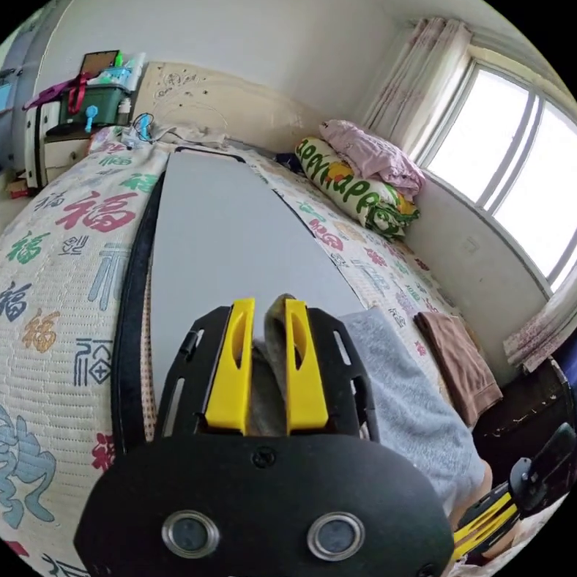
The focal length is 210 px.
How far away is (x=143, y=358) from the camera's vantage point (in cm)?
26.9

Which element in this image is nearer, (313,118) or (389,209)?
(389,209)

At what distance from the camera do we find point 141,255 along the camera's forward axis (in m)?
0.407

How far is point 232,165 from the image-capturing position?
4.089 ft

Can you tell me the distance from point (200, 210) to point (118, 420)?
0.645 m

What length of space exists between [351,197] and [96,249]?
5.199 ft

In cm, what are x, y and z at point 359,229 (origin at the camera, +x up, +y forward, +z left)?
(43.5, 145.6, -52.7)

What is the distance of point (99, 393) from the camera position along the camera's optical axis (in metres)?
0.203

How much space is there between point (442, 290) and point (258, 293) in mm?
1769

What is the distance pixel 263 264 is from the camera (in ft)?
1.843

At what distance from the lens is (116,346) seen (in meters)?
0.258

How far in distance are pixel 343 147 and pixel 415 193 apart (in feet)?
2.539

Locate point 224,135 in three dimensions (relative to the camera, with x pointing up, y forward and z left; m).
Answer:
(1.482, 1.612, 0.580)

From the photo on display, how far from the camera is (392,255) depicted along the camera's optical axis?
1.388 m

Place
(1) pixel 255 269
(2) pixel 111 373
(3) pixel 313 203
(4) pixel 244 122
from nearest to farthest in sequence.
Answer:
(2) pixel 111 373, (1) pixel 255 269, (3) pixel 313 203, (4) pixel 244 122

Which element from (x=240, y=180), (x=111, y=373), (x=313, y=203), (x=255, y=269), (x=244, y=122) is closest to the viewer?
(x=111, y=373)

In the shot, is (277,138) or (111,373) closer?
(111,373)

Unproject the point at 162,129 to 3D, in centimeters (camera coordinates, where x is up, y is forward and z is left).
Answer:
(138.0, 123.2, 102.4)

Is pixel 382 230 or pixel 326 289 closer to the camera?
pixel 326 289

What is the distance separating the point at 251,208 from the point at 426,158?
2353 mm

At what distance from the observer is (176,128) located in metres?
1.296

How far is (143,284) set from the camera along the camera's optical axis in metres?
0.362

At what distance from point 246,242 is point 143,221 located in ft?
1.047
